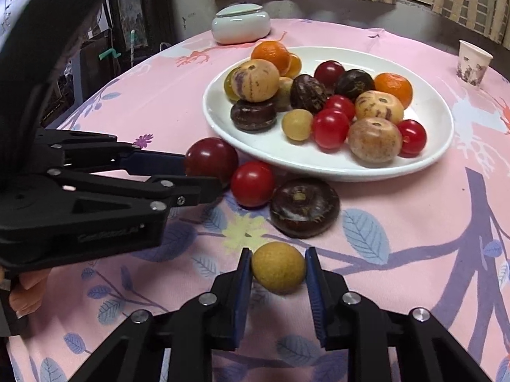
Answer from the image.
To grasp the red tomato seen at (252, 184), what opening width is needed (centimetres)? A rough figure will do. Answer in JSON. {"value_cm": 3}
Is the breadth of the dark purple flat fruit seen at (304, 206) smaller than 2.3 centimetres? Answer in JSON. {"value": false}
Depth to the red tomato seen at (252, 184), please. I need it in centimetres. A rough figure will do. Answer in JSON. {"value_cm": 15}
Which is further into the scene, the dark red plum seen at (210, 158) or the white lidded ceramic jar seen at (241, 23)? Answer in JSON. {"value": "white lidded ceramic jar"}
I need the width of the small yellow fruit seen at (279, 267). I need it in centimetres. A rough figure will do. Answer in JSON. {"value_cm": 3}
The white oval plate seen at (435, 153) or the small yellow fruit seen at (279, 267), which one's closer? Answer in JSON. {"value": "small yellow fruit"}
